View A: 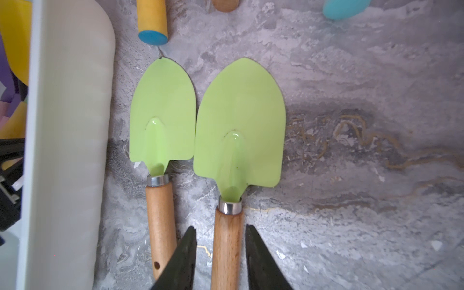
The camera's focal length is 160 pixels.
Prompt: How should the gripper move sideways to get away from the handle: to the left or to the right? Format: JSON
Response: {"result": "right"}

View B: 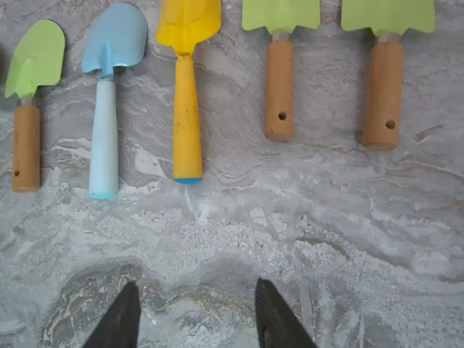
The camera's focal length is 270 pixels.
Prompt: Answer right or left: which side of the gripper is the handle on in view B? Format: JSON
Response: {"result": "left"}

